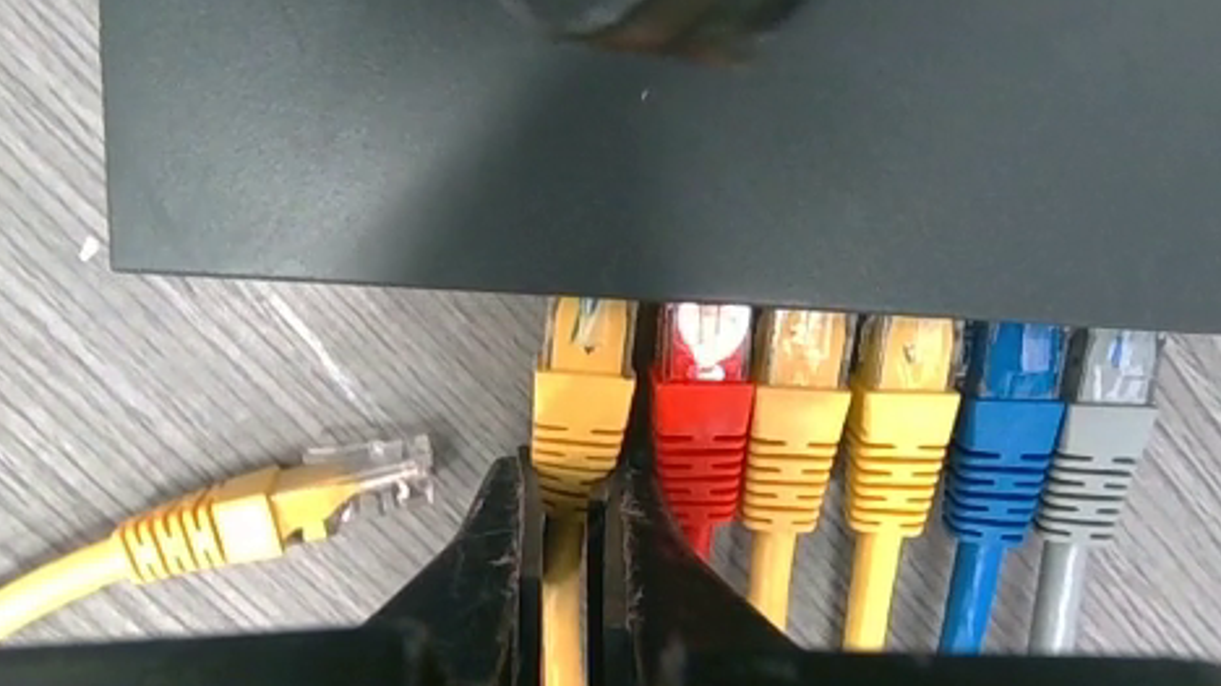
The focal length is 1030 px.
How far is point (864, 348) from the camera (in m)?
0.138
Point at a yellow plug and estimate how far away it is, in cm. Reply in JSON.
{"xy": [799, 410], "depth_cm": 13.6}
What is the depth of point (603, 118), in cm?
11.4
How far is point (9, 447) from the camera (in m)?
0.146
